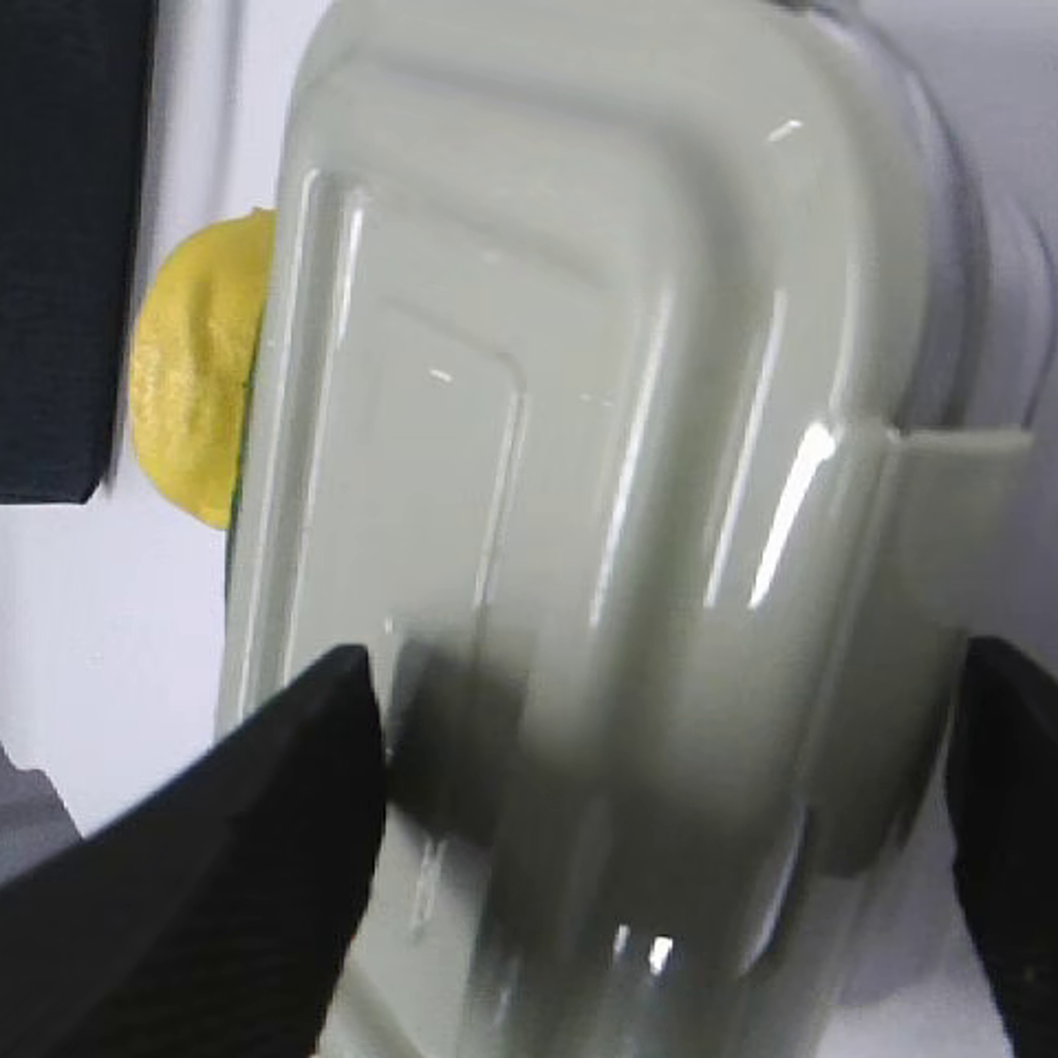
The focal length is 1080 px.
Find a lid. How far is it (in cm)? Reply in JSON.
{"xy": [602, 441], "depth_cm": 8.7}
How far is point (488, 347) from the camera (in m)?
0.101
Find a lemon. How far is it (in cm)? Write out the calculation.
Pixel: (184, 386)
Edges: (171, 501), (214, 223)
Size in the image = sqrt((214 - 171)^2 + (501 - 223)^2) = 281 px
True size: about 5.5 cm
Distance = focal length * true size / size in the image = 1080 * 5.5 / 281 = 21.1 cm
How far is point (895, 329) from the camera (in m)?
0.073
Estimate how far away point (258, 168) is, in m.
0.271
